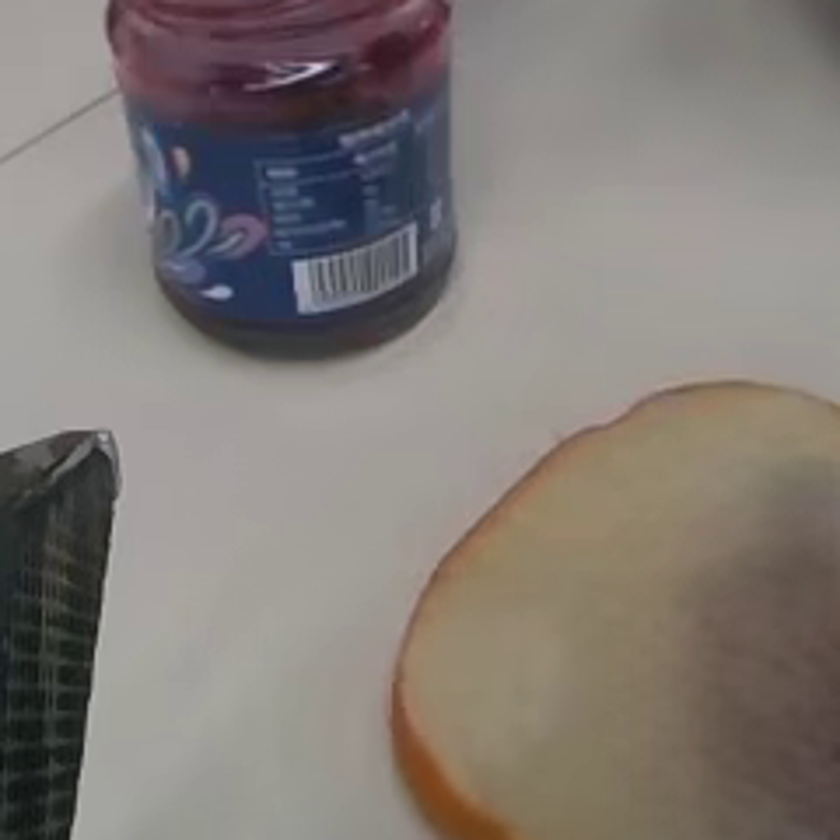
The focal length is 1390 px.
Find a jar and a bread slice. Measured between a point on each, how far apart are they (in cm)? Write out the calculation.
Jar: at (278, 22), depth ≈ 20.2 cm
Bread slice: at (666, 712), depth ≈ 18.3 cm
Difference across the image ≈ 10.9 cm
Depth difference = 20.2 − 18.3 = 1.9 cm
Distance = √(difference across the image² + depth difference²) = √(10.9² + 1.9²) = 11.1 cm
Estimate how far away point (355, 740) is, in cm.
19.7
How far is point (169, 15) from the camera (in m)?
0.205
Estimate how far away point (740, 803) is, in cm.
17.4
